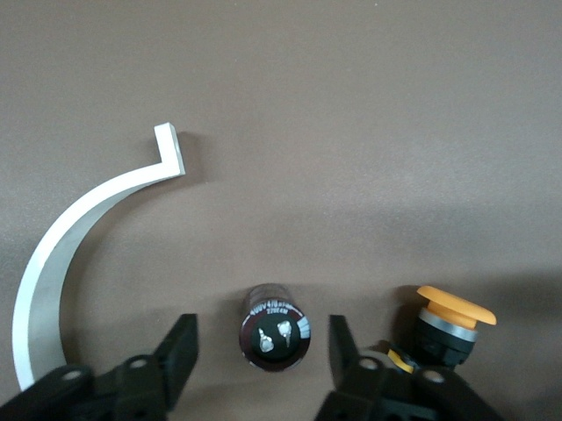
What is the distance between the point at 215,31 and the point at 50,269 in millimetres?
147

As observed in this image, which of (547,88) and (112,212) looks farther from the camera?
(547,88)

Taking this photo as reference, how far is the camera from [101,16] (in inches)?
7.03

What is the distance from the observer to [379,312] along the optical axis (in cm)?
18.8

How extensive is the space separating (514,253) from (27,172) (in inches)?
10.64

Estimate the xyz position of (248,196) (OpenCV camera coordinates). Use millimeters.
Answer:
(-19, -9, 183)

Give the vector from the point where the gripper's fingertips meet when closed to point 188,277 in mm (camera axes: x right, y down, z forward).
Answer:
(-40, -29, 14)

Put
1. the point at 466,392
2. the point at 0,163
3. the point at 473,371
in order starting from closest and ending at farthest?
the point at 466,392 < the point at 0,163 < the point at 473,371

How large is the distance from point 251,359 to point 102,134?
0.135 m

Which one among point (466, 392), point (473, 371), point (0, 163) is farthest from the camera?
point (473, 371)

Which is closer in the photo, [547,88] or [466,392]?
[466,392]

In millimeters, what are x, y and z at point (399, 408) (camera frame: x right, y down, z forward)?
(35, 59, 102)

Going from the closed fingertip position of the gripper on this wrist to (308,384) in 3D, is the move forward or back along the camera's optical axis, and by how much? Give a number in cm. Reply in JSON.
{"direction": "forward", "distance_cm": 1.9}

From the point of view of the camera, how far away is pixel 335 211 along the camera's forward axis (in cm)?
18.7

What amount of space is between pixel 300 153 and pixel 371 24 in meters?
0.085

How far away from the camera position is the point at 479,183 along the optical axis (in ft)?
0.643

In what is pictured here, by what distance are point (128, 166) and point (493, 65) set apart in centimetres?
21.5

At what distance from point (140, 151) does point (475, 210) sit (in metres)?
0.189

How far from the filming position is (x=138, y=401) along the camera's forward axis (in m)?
0.087

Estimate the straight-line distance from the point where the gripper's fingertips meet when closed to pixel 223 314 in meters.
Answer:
0.028

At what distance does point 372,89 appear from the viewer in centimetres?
19.1

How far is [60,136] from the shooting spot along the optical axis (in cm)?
17.5

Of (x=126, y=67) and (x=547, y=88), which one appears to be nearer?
(x=126, y=67)

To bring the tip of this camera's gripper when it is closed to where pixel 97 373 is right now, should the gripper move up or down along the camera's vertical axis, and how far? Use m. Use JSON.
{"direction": "down", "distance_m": 0.019}

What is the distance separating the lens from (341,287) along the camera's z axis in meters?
0.186

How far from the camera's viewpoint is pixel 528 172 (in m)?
0.199

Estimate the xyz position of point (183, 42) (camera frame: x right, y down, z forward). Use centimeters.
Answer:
(-5.4, -9.3, 18.2)
